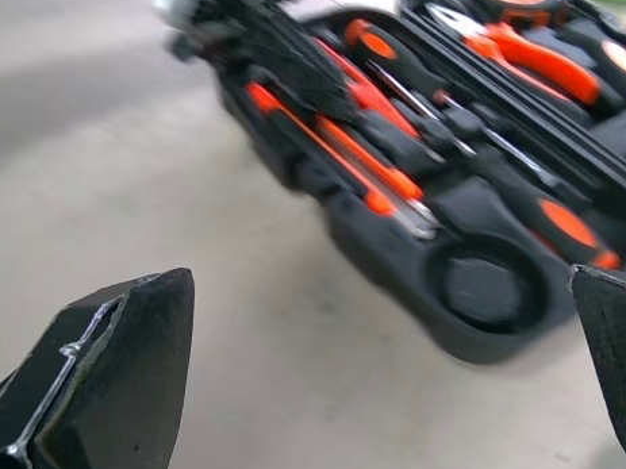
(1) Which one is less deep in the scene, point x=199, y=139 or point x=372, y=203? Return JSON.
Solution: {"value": "point x=372, y=203"}
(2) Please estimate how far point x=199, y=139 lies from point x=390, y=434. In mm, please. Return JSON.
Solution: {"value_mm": 189}
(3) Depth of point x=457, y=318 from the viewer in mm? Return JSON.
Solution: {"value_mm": 220}
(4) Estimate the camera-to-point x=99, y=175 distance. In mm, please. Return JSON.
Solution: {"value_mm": 286}
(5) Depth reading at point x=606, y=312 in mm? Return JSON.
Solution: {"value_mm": 90}
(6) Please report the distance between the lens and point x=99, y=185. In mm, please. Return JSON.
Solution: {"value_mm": 282}
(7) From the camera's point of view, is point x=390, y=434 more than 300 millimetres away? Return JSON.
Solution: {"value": false}
